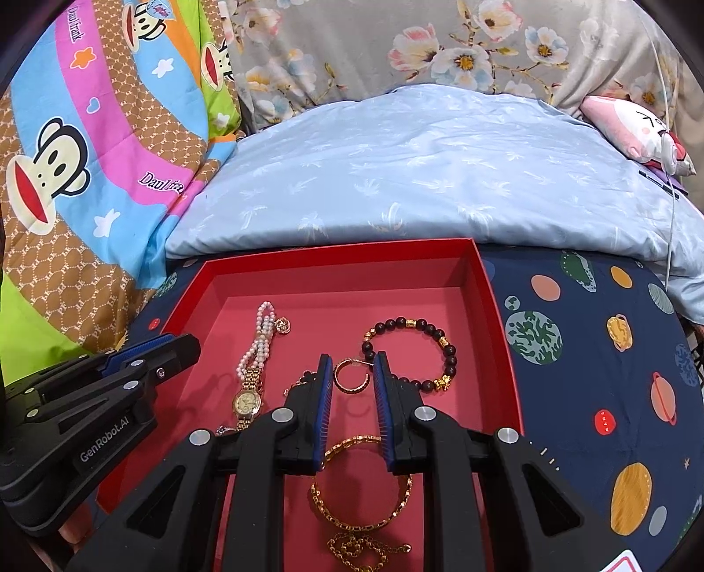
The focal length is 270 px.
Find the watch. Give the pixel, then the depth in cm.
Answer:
(249, 401), 16.5 cm

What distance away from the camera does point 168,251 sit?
32.9cm

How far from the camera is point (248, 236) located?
0.292 m

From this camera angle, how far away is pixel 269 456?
61mm

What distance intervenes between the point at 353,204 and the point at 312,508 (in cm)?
27.4

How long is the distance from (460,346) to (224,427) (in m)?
0.177

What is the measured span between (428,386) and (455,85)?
992 mm

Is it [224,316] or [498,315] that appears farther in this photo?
[224,316]

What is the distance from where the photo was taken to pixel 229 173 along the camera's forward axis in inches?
19.04

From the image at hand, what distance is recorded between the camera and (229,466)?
6.3 centimetres

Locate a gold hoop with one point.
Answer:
(350, 390)

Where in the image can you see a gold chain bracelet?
(335,511)

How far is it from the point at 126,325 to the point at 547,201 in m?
0.552

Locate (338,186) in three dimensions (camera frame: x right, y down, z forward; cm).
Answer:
(-1.9, -13.7, 32.3)

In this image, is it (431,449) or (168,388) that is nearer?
(431,449)

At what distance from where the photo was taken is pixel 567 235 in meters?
0.211

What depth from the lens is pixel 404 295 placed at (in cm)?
22.2

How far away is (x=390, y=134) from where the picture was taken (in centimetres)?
48.1

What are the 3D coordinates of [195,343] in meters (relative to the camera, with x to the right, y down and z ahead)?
(-0.091, 0.027, 0.137)

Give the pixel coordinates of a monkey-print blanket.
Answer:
(88, 176)

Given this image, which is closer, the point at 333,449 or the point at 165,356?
the point at 165,356
